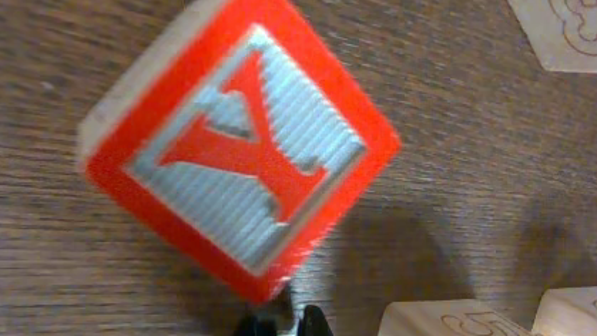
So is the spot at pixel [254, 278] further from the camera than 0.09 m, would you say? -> No
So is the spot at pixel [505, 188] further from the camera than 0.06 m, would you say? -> Yes
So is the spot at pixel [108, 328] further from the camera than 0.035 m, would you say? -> Yes
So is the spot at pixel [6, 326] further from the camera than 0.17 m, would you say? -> No
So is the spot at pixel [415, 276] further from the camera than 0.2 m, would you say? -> No
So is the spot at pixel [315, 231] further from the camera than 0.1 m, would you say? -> No
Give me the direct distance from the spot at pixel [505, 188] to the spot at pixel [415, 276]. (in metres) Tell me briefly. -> Around 0.033 m, point to point.
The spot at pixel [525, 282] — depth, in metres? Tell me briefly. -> Close to 0.132 m.
